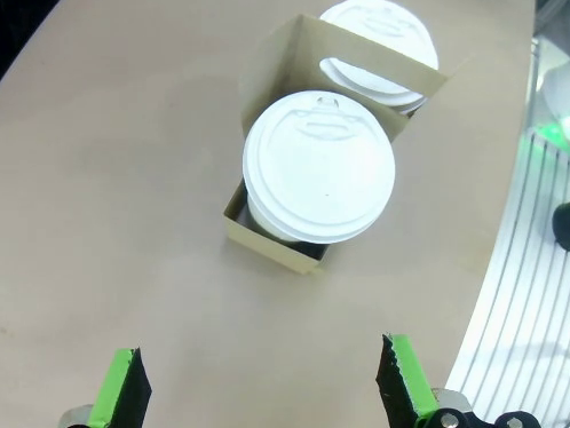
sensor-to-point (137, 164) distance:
400mm
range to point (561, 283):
568mm
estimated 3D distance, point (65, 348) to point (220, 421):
166mm
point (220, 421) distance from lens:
346mm
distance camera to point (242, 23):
455mm
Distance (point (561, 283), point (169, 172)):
610mm
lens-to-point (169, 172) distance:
401mm
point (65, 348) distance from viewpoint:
347mm
